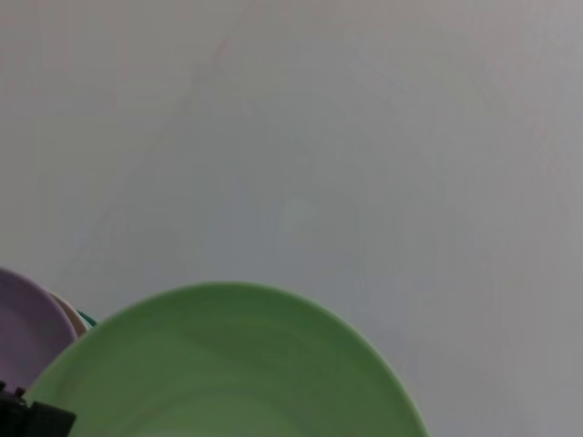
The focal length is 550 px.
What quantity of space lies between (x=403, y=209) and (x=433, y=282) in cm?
8.0

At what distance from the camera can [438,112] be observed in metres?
0.600

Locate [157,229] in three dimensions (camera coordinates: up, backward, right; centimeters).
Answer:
(-1.0, -56.9, -14.5)

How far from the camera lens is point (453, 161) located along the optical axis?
1.918ft

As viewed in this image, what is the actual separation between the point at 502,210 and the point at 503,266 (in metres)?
0.058

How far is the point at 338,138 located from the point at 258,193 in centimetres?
10.5

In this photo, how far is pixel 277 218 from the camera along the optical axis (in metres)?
0.571

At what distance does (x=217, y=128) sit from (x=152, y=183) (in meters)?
0.091

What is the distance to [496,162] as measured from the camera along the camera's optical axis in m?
0.583

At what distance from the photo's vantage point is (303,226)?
1.865 ft

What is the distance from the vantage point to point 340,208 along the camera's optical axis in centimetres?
57.3

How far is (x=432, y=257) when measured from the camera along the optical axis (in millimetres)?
559

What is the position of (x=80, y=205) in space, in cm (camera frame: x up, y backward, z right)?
(1.5, -57.3, -22.4)

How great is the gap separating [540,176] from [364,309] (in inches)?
9.08

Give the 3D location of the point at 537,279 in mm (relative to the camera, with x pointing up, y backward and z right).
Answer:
(-59, -549, 237)

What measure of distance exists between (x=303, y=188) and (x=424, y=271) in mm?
149

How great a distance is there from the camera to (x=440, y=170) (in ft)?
1.910

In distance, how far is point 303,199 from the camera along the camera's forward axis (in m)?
0.576
